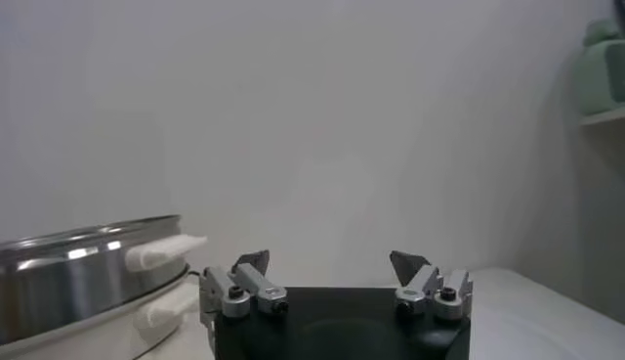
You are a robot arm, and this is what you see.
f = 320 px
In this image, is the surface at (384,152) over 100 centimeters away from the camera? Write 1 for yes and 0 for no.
0
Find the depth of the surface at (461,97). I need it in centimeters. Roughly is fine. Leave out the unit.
68
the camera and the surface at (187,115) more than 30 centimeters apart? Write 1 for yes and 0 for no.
1
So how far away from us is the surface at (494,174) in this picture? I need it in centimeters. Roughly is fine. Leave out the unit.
68
